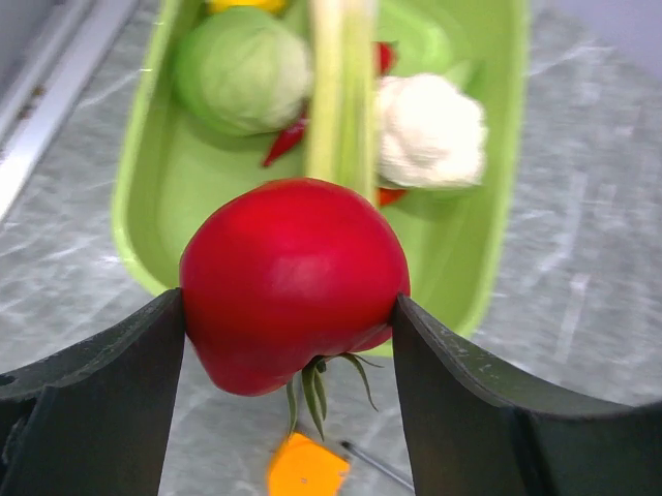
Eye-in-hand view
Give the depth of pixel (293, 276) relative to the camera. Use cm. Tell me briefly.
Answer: The camera is separated from pixel (293, 276) by 12.3 centimetres.
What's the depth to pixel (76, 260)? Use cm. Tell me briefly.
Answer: The depth of pixel (76, 260) is 32.4 centimetres.
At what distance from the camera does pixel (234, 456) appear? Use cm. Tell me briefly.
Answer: Pixel (234, 456) sits 34.6 centimetres from the camera.
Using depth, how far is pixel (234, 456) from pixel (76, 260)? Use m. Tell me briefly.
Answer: As the crow flies, pixel (234, 456) to pixel (76, 260) is 0.193 metres.
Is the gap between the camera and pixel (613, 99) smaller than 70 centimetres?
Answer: Yes.
